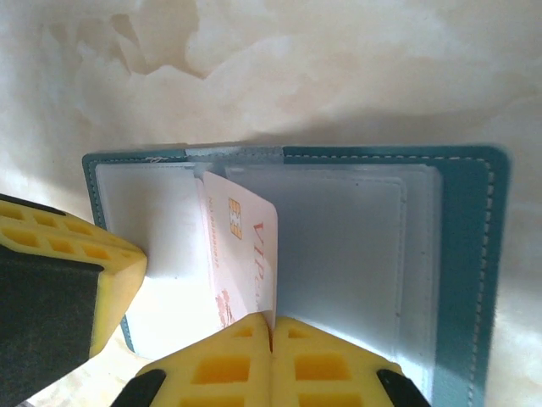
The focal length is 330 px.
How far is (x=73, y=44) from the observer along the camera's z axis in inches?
5.34

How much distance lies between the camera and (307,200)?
110 mm

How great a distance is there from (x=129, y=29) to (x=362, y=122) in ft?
0.304

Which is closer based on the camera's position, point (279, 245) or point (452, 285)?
point (452, 285)

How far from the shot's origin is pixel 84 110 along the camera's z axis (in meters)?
0.144

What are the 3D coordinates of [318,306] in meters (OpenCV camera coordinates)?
(0.017, 0.036, 0.120)

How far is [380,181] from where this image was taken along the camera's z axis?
0.099 m

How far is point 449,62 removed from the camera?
8.3cm

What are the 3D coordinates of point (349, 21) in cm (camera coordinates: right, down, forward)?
(2.1, -5.1, 9.0)

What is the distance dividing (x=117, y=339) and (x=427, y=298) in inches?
6.47

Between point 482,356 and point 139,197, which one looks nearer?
point 482,356

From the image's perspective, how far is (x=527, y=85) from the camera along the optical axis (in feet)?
0.256

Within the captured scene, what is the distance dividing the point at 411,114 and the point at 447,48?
1.8 cm

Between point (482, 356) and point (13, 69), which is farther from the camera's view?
point (13, 69)

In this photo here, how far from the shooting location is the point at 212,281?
13.2 cm

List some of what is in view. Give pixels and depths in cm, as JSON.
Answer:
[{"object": "pale credit card", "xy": [242, 245], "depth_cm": 10.4}]

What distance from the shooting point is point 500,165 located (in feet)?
0.278

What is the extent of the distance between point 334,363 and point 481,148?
0.214 feet
